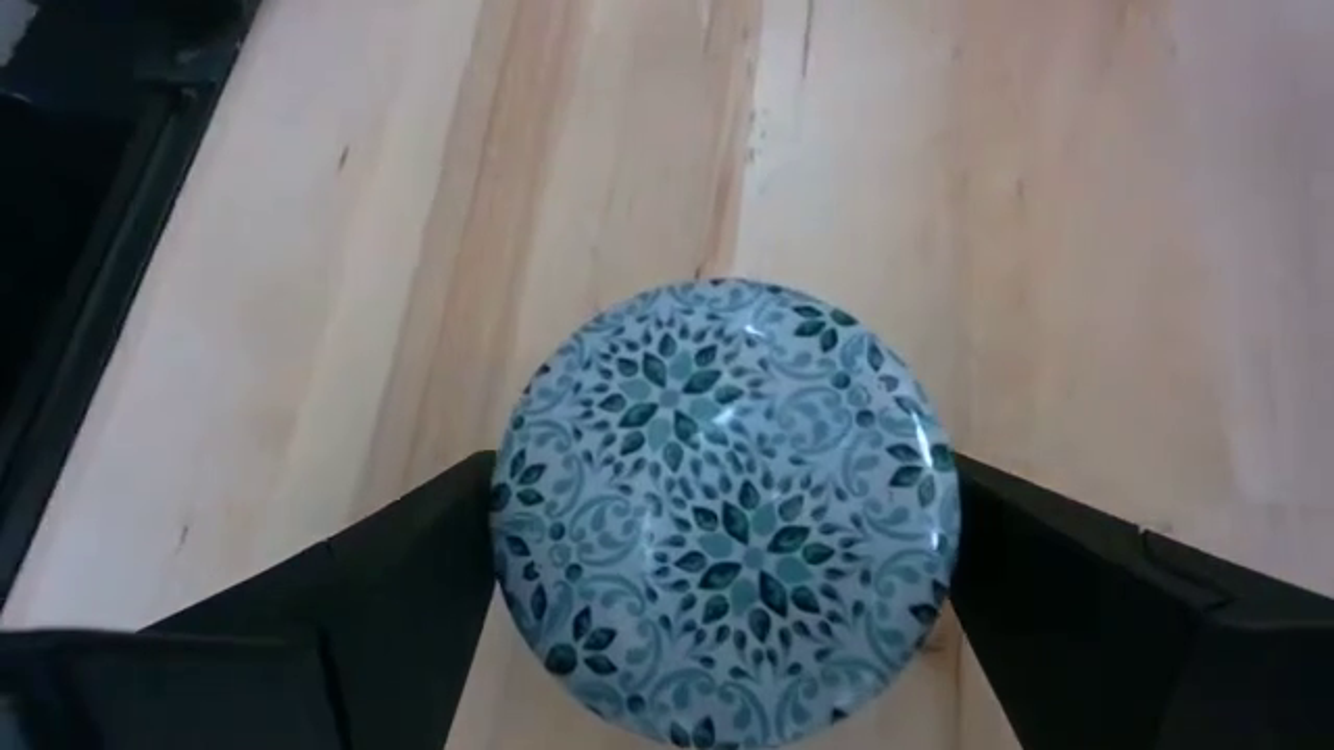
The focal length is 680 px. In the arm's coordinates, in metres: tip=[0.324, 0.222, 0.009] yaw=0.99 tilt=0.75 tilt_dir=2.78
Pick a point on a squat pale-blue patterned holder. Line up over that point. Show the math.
Squat pale-blue patterned holder: pixel (724, 501)
Spot straight below the gripper: (730, 489)
Error right in the picture ≈ 0.001 m
Error up in the picture ≈ -0.005 m
Picture right, in the arm's axes = (cos(yaw), sin(yaw)) = (cos(0.99), sin(0.99)) = (0.549, 0.836)
Picture up, in the arm's axes = (-sin(yaw), cos(yaw)) = (-0.836, 0.549)
Move = error right × picture right + error up × picture up = 0.001 × (0.549, 0.836) + (-0.005) × (-0.836, 0.549) = (0.005, -0.002) m
Goal = tip + move = (0.324, 0.222) + (0.005, -0.002) = (0.329, 0.220) m
Distance to move = √(0.005² + (-0.002)²) = 0.005 m
Already lined up (within 0.02 m)? 0.005 < 0.02, so yes
